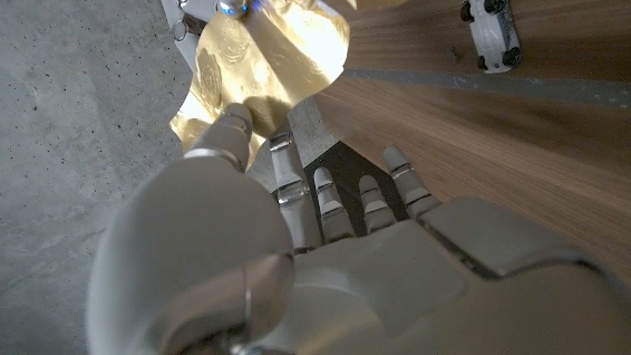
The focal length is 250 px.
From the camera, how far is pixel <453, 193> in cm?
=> 43.4
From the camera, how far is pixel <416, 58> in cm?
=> 34.7
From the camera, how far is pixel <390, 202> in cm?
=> 59.6
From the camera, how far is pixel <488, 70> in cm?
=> 25.1
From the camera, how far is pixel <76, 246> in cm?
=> 82.8
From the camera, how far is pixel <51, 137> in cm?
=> 70.3
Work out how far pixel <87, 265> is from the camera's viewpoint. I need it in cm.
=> 86.3
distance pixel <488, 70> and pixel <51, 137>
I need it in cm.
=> 105.3
